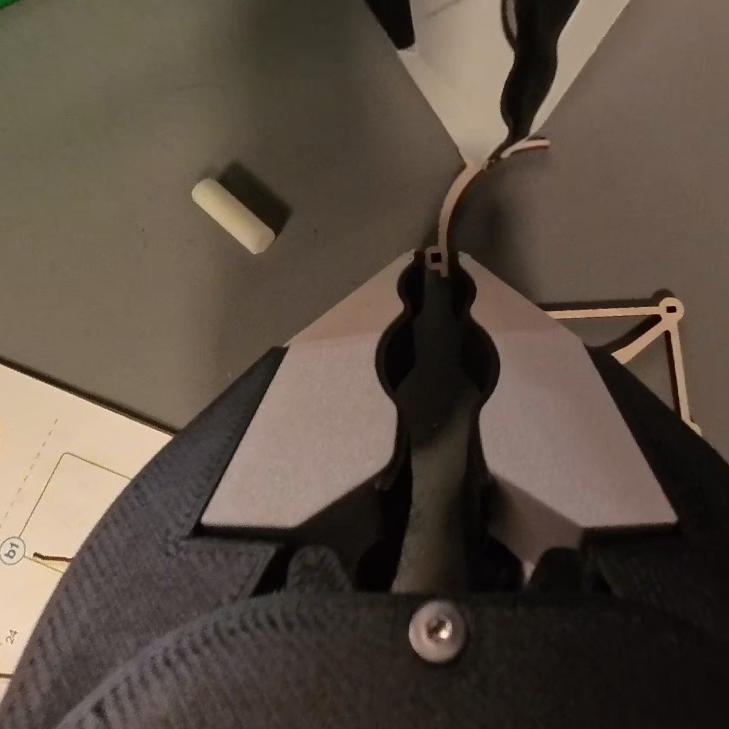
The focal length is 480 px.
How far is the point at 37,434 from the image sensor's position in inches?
6.57

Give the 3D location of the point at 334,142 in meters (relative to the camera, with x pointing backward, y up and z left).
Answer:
(-0.157, 0.077, 0.009)

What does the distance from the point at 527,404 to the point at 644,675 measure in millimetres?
41

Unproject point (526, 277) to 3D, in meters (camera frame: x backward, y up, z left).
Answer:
(-0.144, 0.029, -0.053)

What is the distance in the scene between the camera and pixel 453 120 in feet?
0.355

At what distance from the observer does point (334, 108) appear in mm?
158

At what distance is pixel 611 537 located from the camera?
0.062 m

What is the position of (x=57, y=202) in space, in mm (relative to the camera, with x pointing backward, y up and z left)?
(-172, 56, 99)

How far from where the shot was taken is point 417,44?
0.080m

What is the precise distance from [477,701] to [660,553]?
30 mm

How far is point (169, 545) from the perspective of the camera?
0.070 meters

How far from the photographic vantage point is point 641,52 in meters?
0.140

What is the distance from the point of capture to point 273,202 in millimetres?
160

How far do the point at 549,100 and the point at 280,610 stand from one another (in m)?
0.119

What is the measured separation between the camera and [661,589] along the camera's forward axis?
56 millimetres
